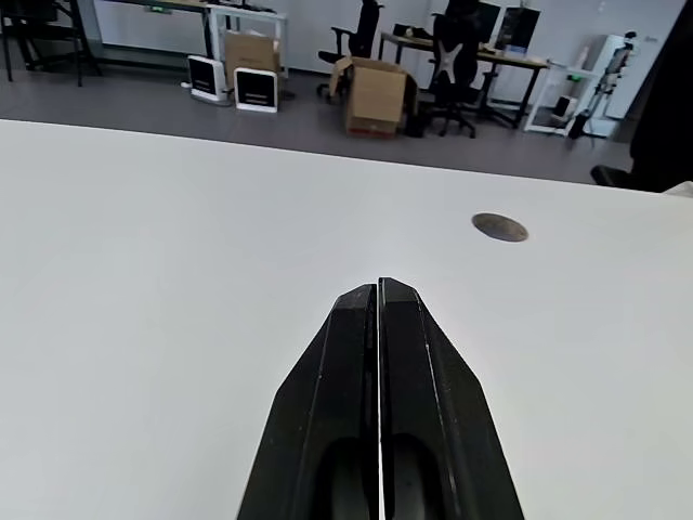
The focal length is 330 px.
What depth would a depth sensor at the camera report for the spot at column 259, row 452 (m)? Digits only.
0.054

Of the spot at column 390, row 339 and the small round grey grommet near column 499, row 226, which sits deeper in the scene?
small round grey grommet near column 499, row 226

Could you estimate how far the spot at column 419, row 338 is from the camera (m)? Digits only.
0.067

Is the spot at column 341, row 317 nearer the camera than the spot at column 474, row 230, or is it the reverse?
spot at column 341, row 317

What depth would a depth sensor at the camera report for the spot at column 277, row 400 (m)? Digits only.
0.061

Tell me how far it is between the spot at column 341, row 317 and the spot at column 259, row 452. (Unit: m) Digits only.
0.031

